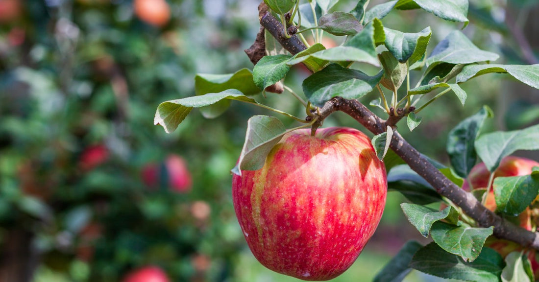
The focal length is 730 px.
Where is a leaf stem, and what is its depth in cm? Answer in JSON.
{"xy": [278, 111], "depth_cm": 41.4}
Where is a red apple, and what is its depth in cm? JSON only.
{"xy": [172, 174], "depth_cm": 98.7}
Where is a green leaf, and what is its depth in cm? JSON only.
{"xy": [187, 104], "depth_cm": 37.9}
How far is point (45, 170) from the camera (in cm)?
96.2
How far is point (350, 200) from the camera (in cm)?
41.7
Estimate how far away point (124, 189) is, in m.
0.955
